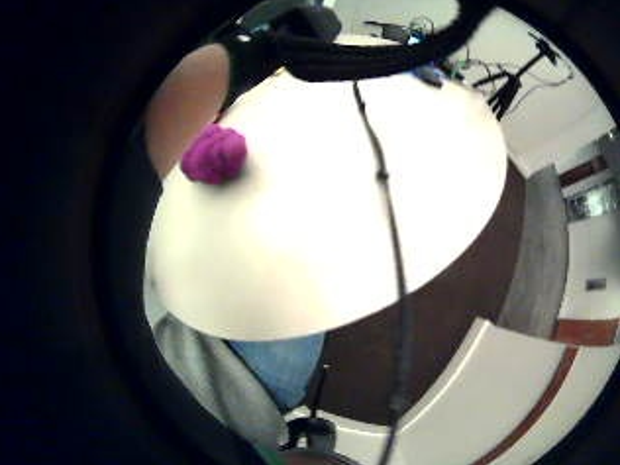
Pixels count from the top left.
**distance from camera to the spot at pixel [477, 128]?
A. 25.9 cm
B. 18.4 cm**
B

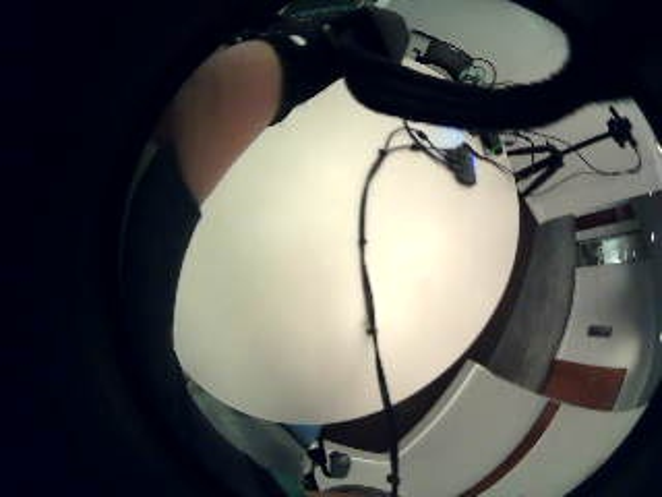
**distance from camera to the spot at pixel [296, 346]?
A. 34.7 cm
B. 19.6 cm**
B

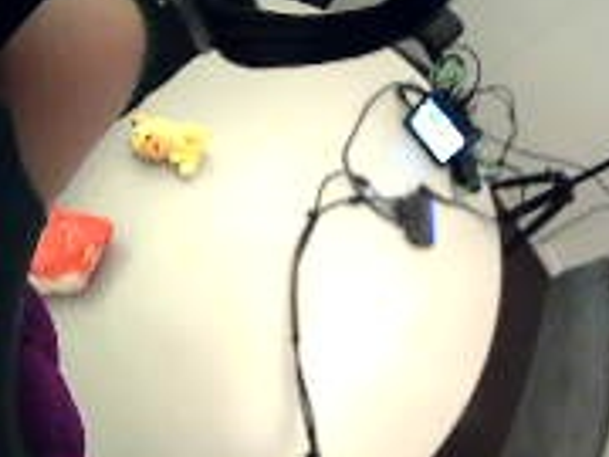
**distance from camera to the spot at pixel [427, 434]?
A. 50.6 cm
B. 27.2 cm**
B

